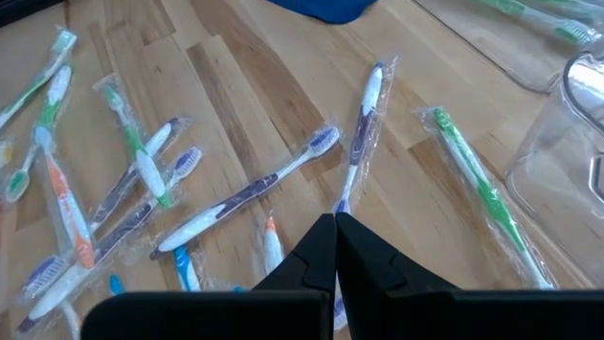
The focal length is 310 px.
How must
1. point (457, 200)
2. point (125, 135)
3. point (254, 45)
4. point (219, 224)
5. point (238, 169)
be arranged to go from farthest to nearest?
point (254, 45) > point (125, 135) > point (238, 169) > point (219, 224) > point (457, 200)

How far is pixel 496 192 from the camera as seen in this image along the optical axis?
0.734 ft

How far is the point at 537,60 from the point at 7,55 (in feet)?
2.06

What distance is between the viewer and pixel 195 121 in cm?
31.5

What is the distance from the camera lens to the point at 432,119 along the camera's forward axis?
273mm

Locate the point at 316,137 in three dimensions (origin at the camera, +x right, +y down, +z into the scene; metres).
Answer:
(0.013, -0.030, 0.283)

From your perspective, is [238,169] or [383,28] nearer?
[238,169]

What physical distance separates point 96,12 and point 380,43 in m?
0.39

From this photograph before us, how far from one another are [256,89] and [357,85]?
104mm

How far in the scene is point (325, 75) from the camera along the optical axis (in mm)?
317

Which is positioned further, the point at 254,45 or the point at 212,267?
the point at 254,45

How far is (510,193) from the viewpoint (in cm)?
23.2

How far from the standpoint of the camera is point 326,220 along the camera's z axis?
0.315 feet

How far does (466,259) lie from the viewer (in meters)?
0.22

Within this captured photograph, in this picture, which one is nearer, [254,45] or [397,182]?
[397,182]

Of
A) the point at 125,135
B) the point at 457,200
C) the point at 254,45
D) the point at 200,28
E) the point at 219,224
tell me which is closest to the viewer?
the point at 457,200

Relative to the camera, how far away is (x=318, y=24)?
1.160 ft

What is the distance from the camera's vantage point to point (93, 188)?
0.29 metres

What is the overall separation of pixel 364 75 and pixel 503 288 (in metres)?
0.22

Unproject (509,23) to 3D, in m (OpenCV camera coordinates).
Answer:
(0.212, -0.150, 0.308)

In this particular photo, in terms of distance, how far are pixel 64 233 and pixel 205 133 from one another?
5.56 inches

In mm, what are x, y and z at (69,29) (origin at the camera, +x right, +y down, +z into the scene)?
(-316, -191, 426)

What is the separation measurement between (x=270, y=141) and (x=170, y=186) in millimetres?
96
